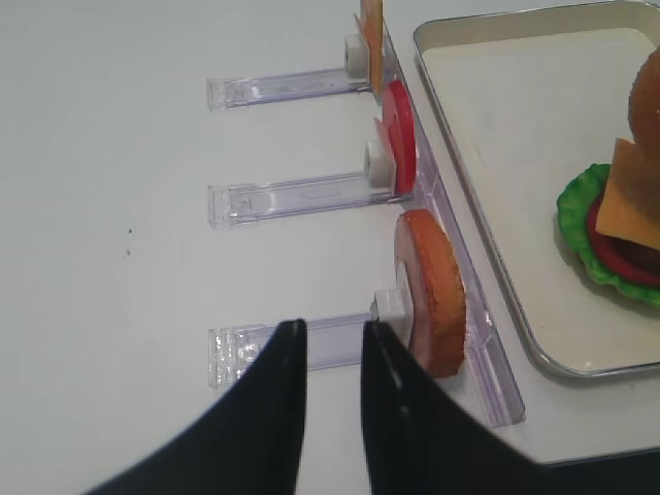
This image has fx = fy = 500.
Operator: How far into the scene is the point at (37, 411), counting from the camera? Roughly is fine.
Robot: Approximately 31 cm.
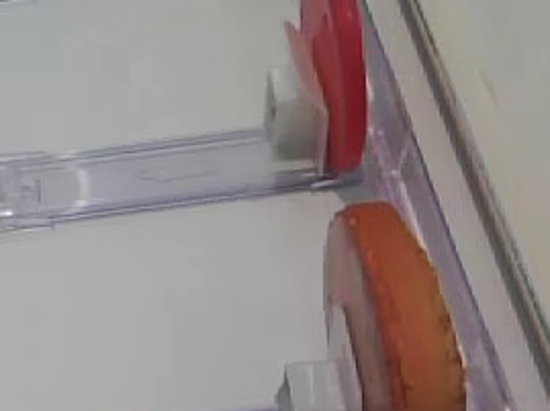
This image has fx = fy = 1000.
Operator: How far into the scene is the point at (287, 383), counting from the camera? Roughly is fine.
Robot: Approximately 29 cm.
